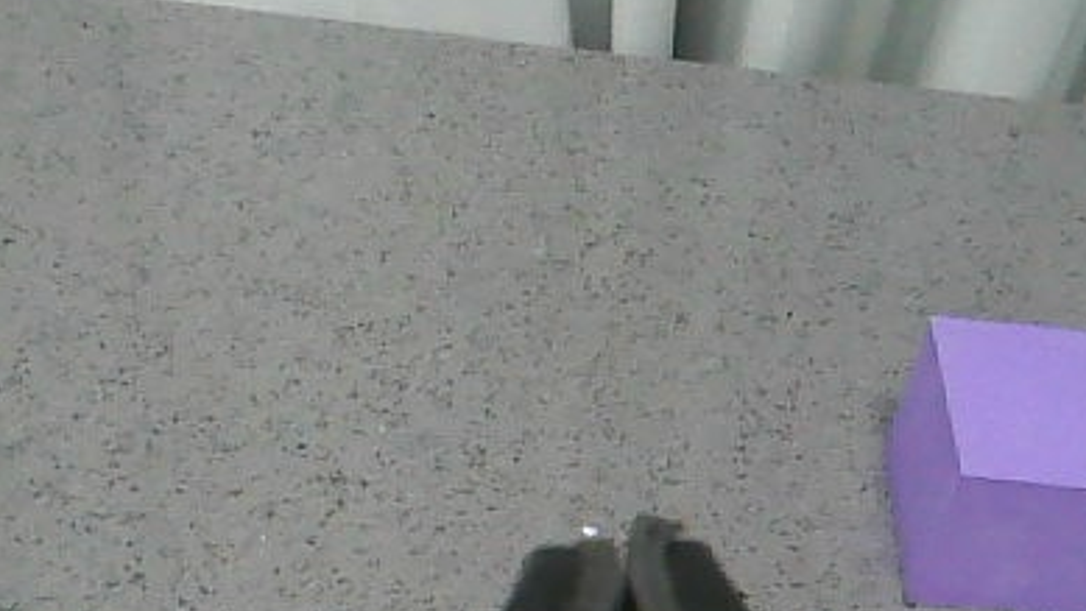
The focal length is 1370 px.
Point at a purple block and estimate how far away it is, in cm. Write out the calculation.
Location: (1034, 464)
Edges: (1026, 609), (1051, 328)
Apparent size = sqrt((1051 - 1026)^2 + (609 - 328)^2) = 282 px
Physical size ≈ 8.1 cm
Distance from the camera = focal length * physical size / apparent size = 1370 * 8.1 / 282 = 39.4 cm
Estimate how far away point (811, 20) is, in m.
0.59
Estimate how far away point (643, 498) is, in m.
0.42
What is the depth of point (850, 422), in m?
0.45
